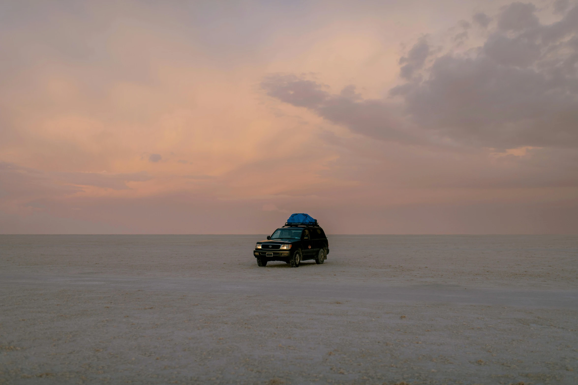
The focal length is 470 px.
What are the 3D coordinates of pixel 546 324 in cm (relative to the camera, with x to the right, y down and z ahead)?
(497, 255, 904)

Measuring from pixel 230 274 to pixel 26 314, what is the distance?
9.76 m

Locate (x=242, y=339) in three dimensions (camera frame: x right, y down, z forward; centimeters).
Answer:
(-74, 236, 750)

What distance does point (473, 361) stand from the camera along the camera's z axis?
6352 millimetres

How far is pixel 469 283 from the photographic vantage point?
16.2 meters

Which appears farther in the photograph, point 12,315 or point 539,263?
point 539,263

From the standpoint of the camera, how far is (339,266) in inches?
940

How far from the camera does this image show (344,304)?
11.2 meters

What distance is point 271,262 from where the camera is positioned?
27.6 meters

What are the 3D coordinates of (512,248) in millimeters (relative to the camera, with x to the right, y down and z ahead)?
(23304, 5803, 48844)

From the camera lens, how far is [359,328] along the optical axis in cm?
851

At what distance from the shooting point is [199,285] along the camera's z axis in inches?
598

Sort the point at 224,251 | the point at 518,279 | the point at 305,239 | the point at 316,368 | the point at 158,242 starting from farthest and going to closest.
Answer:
the point at 158,242
the point at 224,251
the point at 305,239
the point at 518,279
the point at 316,368

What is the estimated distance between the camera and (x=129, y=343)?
284 inches

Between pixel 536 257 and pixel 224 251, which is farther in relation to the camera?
pixel 224 251

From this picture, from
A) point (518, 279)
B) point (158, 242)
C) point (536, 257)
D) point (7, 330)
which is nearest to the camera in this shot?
point (7, 330)

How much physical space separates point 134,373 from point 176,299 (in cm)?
630

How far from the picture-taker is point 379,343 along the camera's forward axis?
732 centimetres

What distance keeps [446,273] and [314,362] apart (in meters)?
15.3

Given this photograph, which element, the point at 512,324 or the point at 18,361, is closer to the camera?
the point at 18,361

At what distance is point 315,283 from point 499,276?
8.08m

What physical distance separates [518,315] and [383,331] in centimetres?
370

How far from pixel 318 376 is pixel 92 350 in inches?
134
